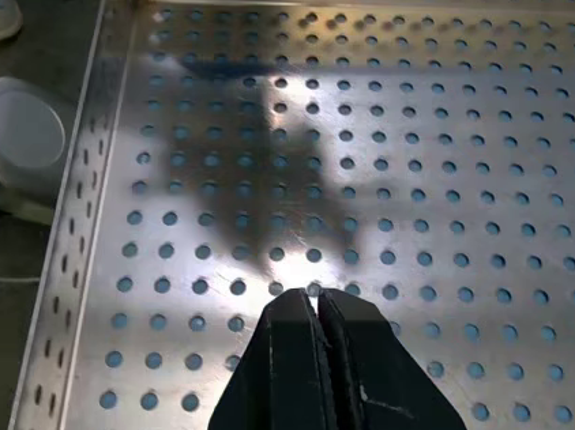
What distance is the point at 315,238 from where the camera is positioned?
0.225 metres

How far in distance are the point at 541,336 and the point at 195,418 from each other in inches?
5.32

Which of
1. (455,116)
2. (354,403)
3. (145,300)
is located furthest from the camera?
(455,116)

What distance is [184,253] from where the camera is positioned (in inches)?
8.56

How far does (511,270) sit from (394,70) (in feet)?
0.371

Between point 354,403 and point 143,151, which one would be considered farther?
point 143,151

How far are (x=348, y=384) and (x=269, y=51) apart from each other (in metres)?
0.234

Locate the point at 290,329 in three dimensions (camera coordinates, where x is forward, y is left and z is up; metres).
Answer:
(0.076, 0.000, -0.017)

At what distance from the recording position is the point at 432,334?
0.210 metres

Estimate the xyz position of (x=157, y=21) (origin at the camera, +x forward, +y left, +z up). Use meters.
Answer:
(0.284, 0.068, 0.101)

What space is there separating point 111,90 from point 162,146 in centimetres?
3.7

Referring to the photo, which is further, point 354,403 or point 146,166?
point 146,166

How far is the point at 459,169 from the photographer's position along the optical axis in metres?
0.247

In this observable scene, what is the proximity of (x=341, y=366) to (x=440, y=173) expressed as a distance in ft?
0.616

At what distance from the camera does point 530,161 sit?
25.0 centimetres

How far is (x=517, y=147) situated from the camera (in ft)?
0.833

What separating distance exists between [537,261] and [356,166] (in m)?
0.085

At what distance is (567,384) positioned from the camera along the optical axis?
20.2 cm

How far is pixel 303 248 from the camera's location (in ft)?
0.730

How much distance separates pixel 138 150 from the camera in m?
0.244

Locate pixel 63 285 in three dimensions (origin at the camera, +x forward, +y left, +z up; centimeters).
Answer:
(19.5, 8.4, -2.6)

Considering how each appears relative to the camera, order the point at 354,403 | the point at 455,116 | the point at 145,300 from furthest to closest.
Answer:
the point at 455,116 → the point at 145,300 → the point at 354,403
